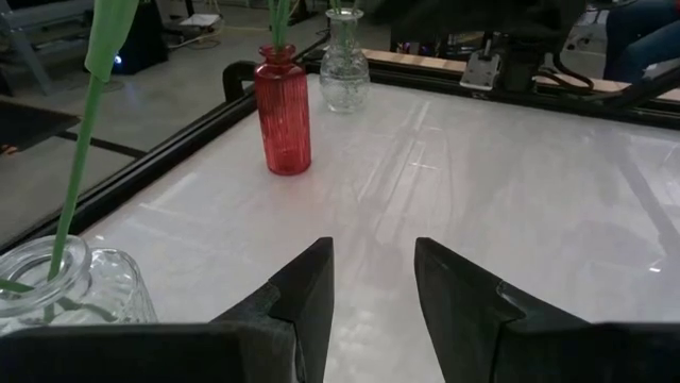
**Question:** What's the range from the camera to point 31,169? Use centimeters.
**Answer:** 186.5 cm

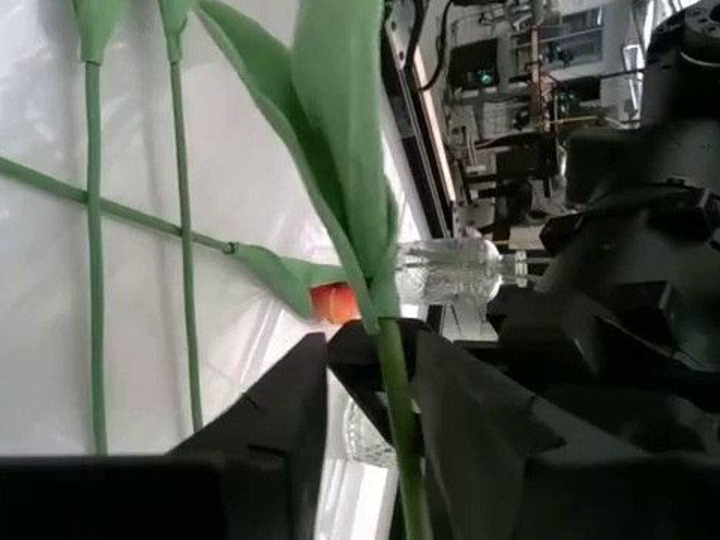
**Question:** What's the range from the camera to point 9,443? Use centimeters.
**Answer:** 14.9 cm

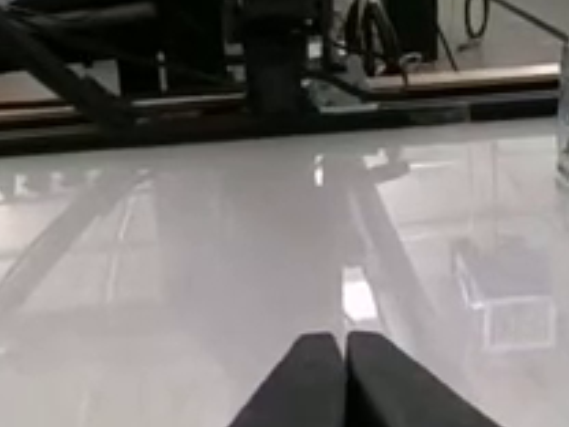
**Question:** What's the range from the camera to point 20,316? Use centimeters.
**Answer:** 49.7 cm

